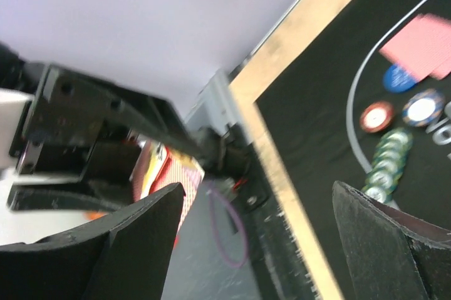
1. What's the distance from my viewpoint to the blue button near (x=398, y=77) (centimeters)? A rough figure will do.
about 39 centimeters
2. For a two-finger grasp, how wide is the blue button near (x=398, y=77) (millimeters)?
about 45 millimeters
